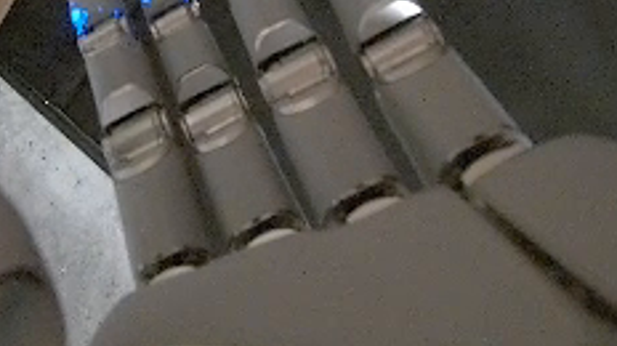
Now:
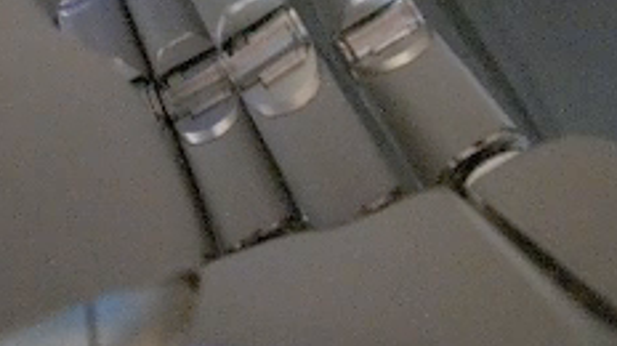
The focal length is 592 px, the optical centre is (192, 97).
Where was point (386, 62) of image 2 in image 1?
moved
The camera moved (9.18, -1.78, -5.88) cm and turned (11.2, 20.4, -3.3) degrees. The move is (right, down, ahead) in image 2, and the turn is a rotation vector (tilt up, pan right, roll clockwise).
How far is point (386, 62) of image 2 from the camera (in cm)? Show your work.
In image 1: it moved, so can't triangulate
Depth ≈ 10.7 cm
